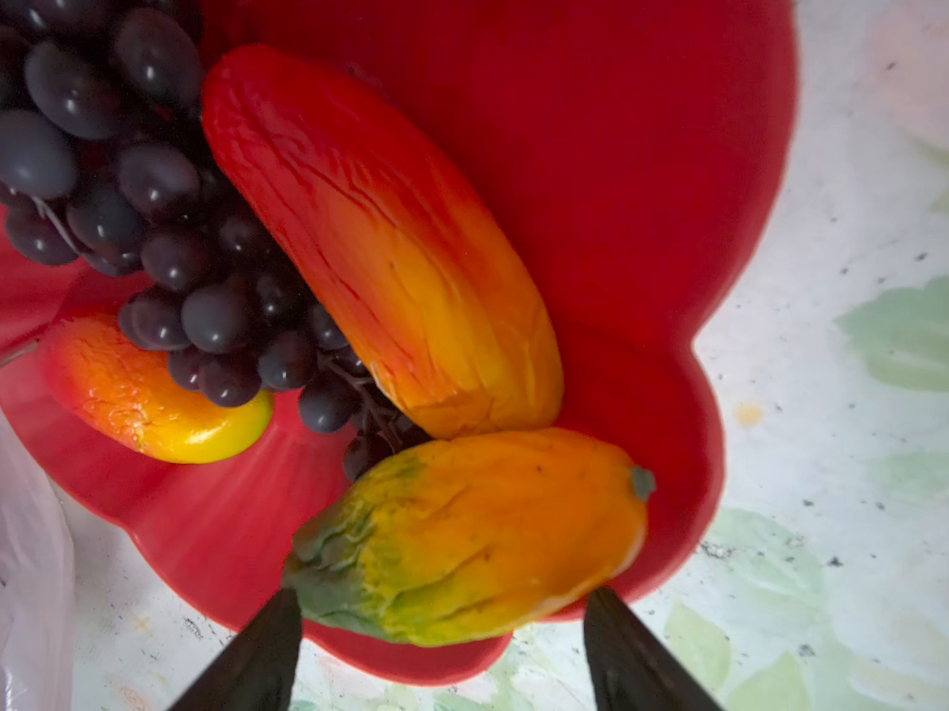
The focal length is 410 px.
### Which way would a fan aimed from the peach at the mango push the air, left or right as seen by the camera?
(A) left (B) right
B

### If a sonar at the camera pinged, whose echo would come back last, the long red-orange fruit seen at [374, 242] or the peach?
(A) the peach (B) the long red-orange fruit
A

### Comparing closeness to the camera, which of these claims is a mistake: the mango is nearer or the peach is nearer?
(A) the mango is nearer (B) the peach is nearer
B

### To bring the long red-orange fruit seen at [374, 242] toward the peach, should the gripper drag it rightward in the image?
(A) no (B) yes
A

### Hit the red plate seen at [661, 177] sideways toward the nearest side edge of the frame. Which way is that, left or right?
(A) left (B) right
B

